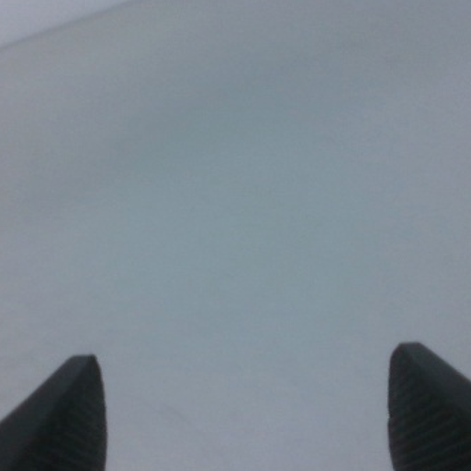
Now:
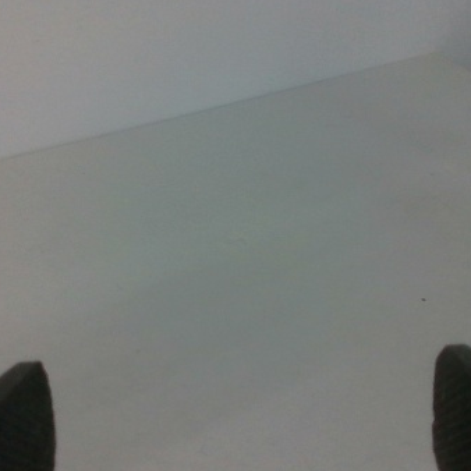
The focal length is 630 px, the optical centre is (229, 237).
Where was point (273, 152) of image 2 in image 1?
[381, 14]
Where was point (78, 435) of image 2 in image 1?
[201, 374]
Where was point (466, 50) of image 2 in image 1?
out of view
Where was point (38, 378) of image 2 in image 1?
on the gripper
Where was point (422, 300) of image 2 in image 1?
out of view
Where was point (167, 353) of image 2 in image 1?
[279, 282]
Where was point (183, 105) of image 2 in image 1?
out of view
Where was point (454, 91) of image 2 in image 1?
out of view
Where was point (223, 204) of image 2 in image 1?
[326, 89]
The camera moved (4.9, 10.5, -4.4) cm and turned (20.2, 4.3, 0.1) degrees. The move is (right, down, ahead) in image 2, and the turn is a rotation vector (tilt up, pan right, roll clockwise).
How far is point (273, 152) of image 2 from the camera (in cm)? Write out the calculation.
In image 1: (381, 14)
Lens distortion: small
Without the rotation = (381, 14) rotated by (-20.2, -4.3, -0.1) degrees = (324, 246)
Shift in y = 246 - 152 = 94 px
Pixels from centre = 246 - 237 = 9 px
Depth = (focal length * move down - pixels from centre * move ahead) / shift = (630 * 10.5 - 9 * (-4.4)) / 94 = (6615 - (-39.6)) / 94 = 6654.6 / 94 = 70.8 cm
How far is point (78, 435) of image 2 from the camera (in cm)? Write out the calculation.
In image 1: (201, 374)
Lens distortion: small
Without the rotation = (201, 374) rotated by (-20.2, -4.3, -0.1) degrees = (145, 640)
Shift in y = 640 - 435 = 205 px
Pixels from centre = 640 - 237 = 403 px
Depth = (focal length * move down - pixels from centre * move ahead) / shift = (630 * 10.5 - 403 * (-4.4)) / 205 = (6615 - (-1773.2)) / 205 = 8388.2 / 205 = 40.9 cm
